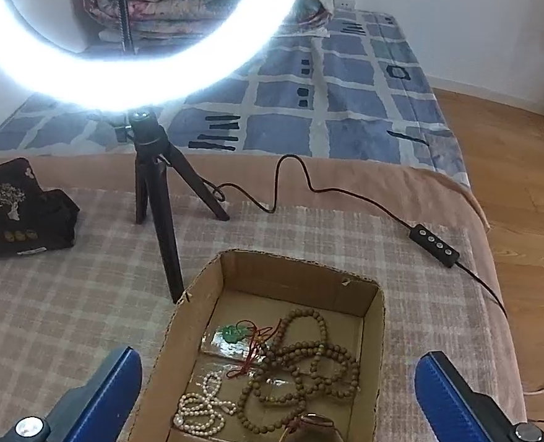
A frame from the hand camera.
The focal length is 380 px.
proximity winner pixel (41,134) vs pixel (399,334): pixel (399,334)
nearer to lens (pixel (476,145) / pixel (34,296)): pixel (34,296)
pixel (401,197) depth: 52.1 centimetres
depth order pixel (99,41) vs pixel (189,214) - farther: pixel (99,41)
pixel (41,134) to pixel (476,145) dist: 134.5 centimetres
est. distance pixel (189,214) to pixel (399,334): 30.1 centimetres
